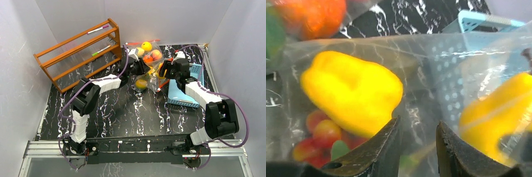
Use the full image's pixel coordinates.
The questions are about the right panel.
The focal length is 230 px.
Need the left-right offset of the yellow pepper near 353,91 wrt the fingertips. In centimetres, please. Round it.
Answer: left by 5
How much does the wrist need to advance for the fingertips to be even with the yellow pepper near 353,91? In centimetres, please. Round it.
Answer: 4
